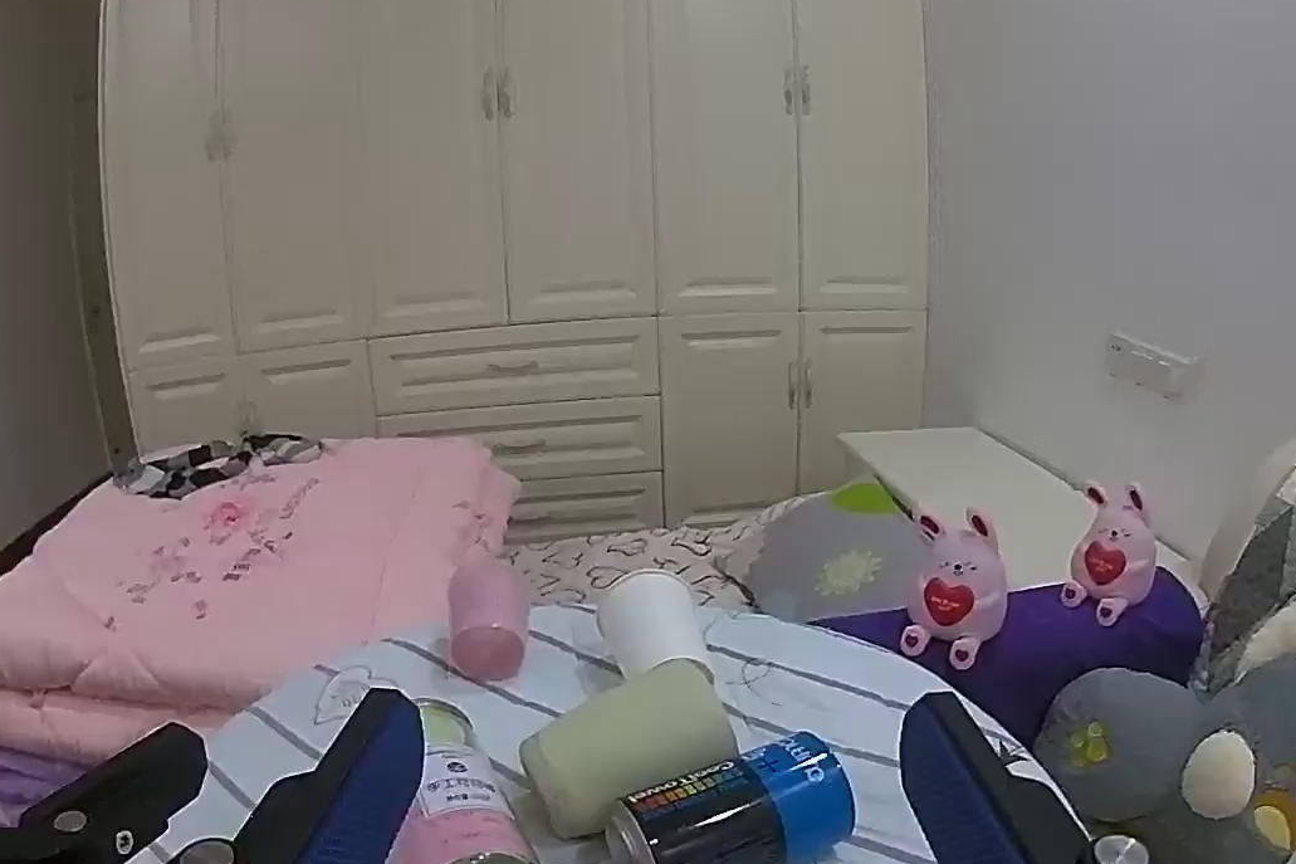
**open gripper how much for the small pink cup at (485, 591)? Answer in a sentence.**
Measured across, the small pink cup at (485, 591) comes to 5.7 centimetres.

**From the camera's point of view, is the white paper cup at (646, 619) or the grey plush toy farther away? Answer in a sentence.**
Between the white paper cup at (646, 619) and the grey plush toy, the one that lies farther from the camera is the grey plush toy.

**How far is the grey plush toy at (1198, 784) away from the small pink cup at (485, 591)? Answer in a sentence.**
A straight line from the grey plush toy at (1198, 784) to the small pink cup at (485, 591) would be 70.8 centimetres long.

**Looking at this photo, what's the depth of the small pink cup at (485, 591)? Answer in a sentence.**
The range from the camera to the small pink cup at (485, 591) is 54.7 centimetres.

